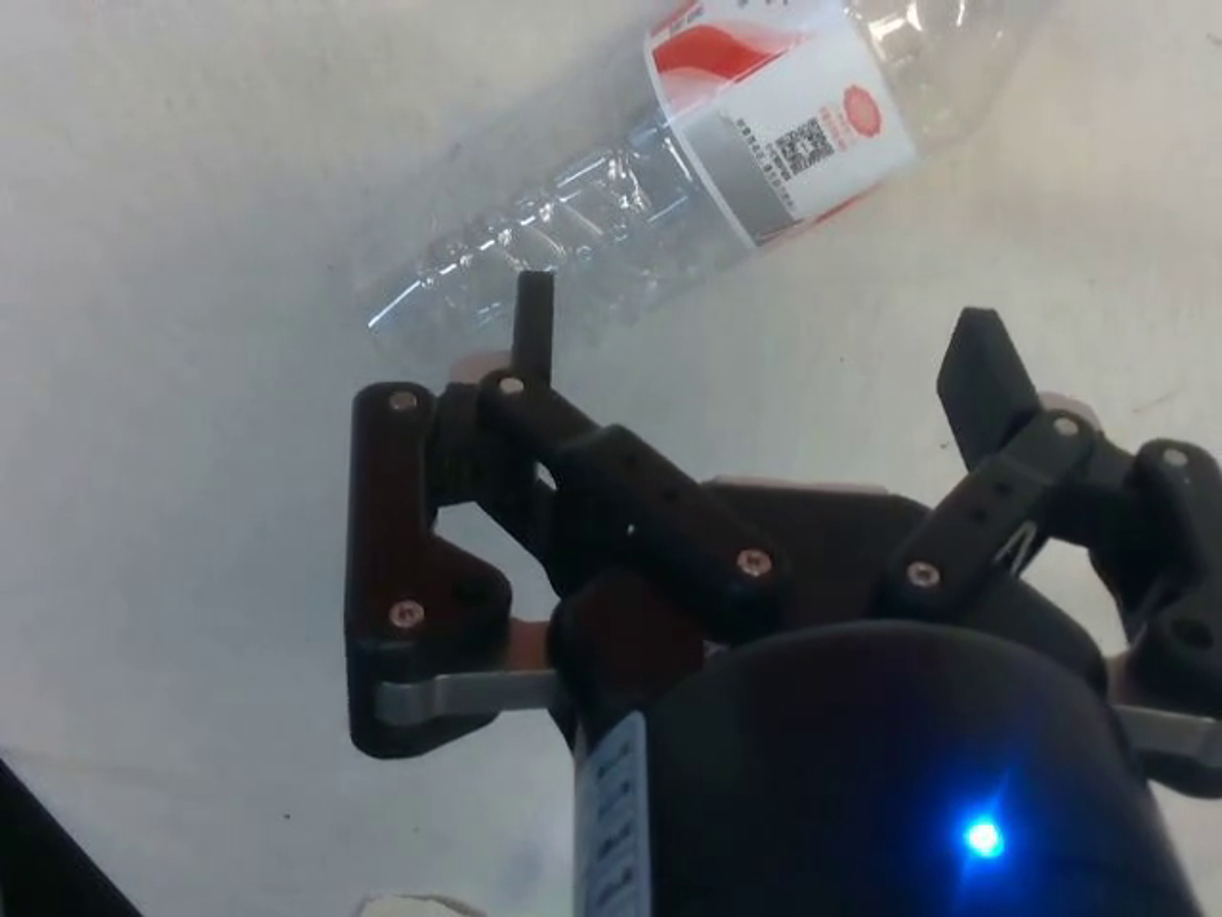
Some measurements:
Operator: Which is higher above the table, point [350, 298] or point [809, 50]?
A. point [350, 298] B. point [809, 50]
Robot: B
